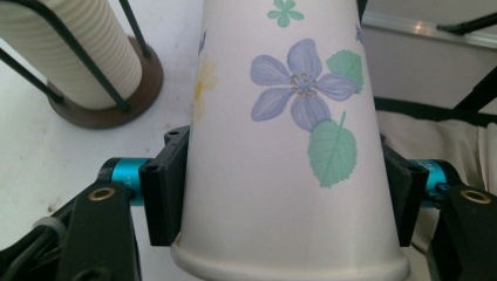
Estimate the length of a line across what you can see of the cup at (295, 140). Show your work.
Actual size ≈ 5.5 cm
Edge pixels: (190, 140), (379, 140)
Size in pixels = 379 − 190 = 189 px
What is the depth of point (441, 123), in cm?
38.3
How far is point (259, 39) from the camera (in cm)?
7.1
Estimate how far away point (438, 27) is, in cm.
105.3
